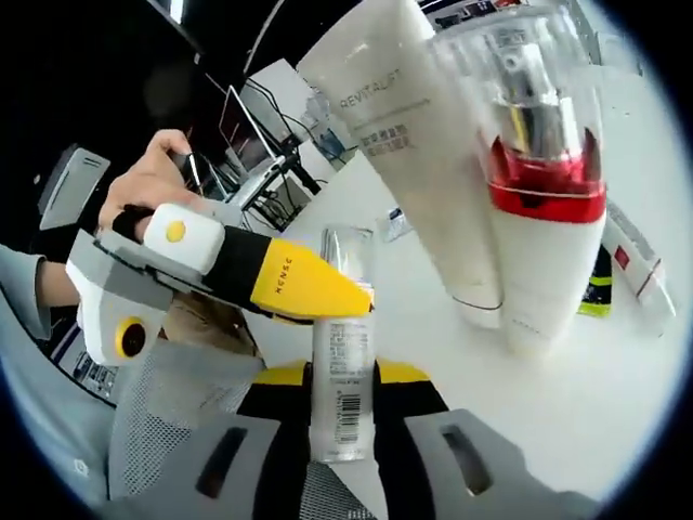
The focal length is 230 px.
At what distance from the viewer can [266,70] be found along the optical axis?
2994mm

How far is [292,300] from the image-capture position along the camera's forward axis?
80 millimetres

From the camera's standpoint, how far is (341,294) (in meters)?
0.088

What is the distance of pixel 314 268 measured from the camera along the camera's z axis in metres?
0.085

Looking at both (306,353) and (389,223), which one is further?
(389,223)

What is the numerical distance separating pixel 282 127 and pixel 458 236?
14.609ft

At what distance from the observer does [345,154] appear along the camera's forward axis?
11.441ft

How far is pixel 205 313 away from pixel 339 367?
2.006 ft

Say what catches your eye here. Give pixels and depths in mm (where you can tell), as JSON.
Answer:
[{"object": "tall white tube", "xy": [406, 141], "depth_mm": 68}, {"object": "red-collared pump bottle", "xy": [540, 206]}, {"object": "white table", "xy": [606, 412]}]

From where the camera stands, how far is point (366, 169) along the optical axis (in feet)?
1.558

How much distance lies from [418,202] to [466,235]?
2.4 cm

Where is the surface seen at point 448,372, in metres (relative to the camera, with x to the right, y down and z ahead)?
(0.073, 0.079, 0.134)

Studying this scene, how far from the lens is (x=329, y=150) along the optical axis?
359.4cm

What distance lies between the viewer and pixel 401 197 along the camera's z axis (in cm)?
9.4

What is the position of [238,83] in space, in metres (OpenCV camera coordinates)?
(-1.958, -3.278, 2.971)

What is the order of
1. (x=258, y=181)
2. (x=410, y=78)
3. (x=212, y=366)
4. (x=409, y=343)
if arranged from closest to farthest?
(x=410, y=78)
(x=409, y=343)
(x=212, y=366)
(x=258, y=181)

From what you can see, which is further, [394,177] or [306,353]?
[306,353]
